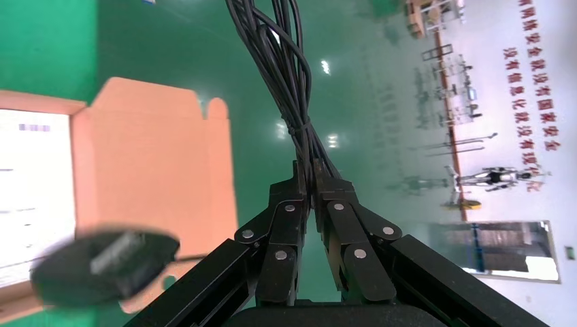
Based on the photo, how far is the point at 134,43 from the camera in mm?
478

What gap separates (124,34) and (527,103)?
328.5 cm

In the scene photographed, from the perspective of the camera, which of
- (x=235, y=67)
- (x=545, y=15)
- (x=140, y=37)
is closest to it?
(x=140, y=37)

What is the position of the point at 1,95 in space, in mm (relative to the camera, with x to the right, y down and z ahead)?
(-327, -81, 333)

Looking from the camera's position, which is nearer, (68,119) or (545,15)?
(68,119)

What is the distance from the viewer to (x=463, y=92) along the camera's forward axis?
2.868 m

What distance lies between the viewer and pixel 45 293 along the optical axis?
341 millimetres

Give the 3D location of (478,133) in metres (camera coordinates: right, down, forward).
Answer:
(1.818, -0.318, 2.846)

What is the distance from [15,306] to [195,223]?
0.730 ft

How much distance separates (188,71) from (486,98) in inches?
121.77

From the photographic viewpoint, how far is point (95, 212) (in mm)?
381

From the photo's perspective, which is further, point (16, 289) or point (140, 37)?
point (140, 37)

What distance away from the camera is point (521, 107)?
268.9cm

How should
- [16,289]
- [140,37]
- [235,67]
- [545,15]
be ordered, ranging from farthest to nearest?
[545,15] → [235,67] → [140,37] → [16,289]

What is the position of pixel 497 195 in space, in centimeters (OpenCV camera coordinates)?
(197.6, 27.7, 280.5)

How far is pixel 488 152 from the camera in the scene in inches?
110.83

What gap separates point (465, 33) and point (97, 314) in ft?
11.343

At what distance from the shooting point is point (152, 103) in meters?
0.452

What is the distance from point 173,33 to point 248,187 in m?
0.319

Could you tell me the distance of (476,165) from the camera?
286.3cm

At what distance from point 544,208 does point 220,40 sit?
3.236 meters

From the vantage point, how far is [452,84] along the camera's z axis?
290.2cm

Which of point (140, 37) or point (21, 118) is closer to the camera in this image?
point (21, 118)
